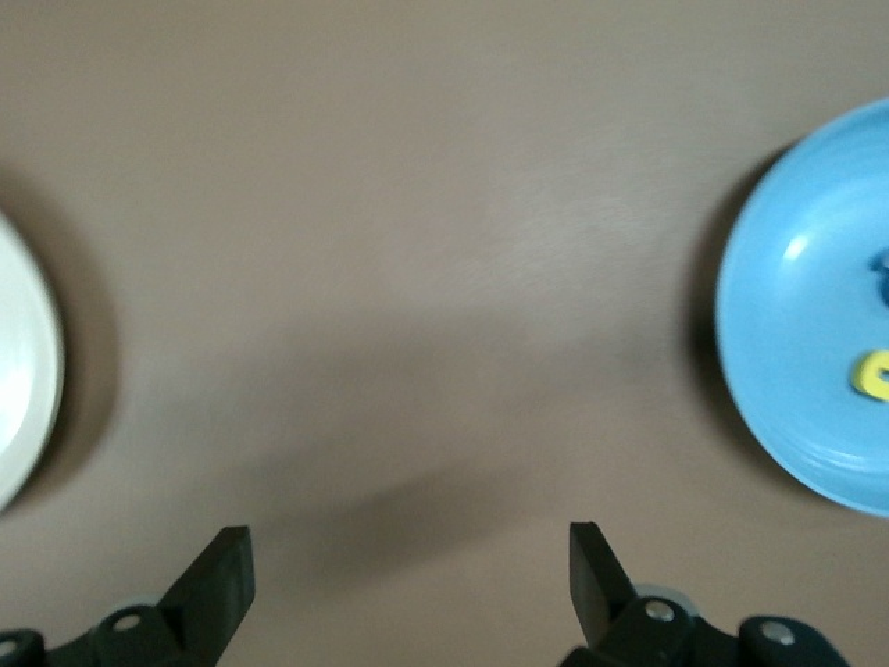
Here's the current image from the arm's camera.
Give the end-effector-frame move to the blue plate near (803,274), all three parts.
Estimate: 19.0 cm right, 7.8 cm up and 11.0 cm forward.
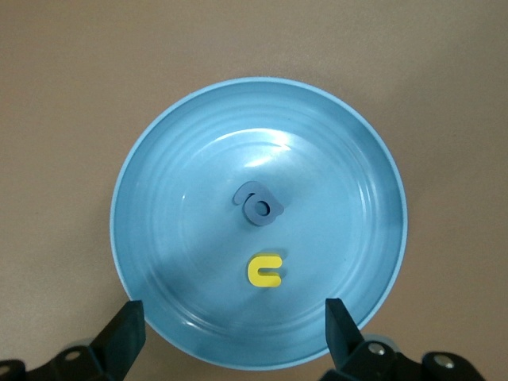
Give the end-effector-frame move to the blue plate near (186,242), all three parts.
Estimate: 3.9 cm left, 1.6 cm up and 6.0 cm forward.
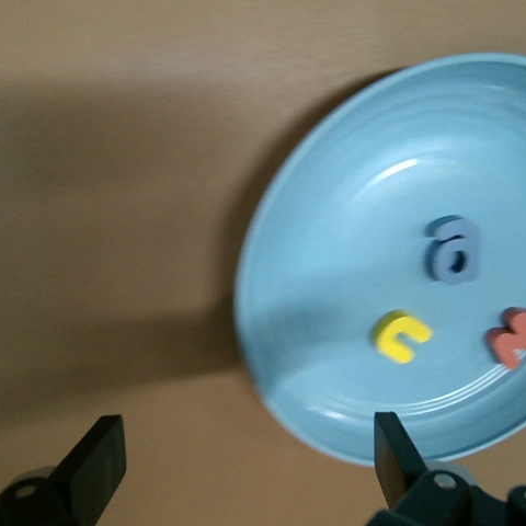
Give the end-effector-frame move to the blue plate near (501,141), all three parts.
Estimate: 11.3 cm right, 11.2 cm up and 4.0 cm forward.
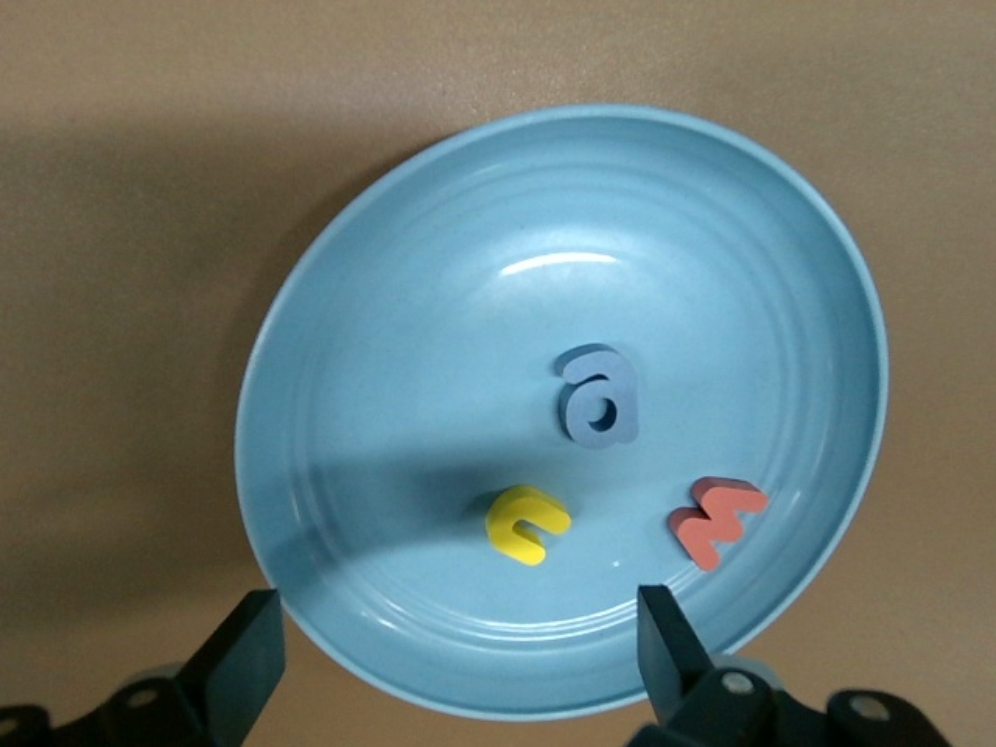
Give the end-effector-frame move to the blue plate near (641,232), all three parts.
Estimate: 5.3 cm right, 10.0 cm up and 2.6 cm forward.
